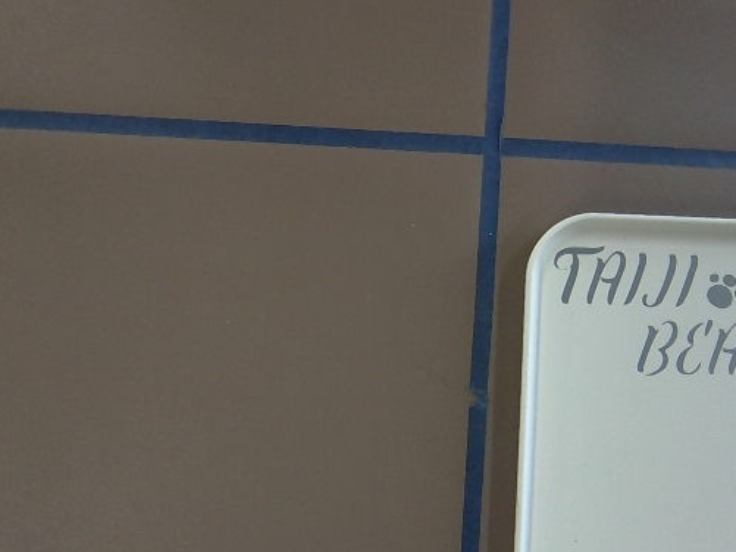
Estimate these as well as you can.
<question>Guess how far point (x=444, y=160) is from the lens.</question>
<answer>Around 0.367m.</answer>
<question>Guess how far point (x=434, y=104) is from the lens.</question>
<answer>Around 0.367m.</answer>
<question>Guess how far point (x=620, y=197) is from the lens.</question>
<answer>Around 0.370m.</answer>
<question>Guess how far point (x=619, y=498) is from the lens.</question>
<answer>Around 0.367m.</answer>
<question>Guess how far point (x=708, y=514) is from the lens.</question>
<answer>Around 0.369m.</answer>
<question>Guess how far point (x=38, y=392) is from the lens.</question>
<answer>Around 0.362m.</answer>
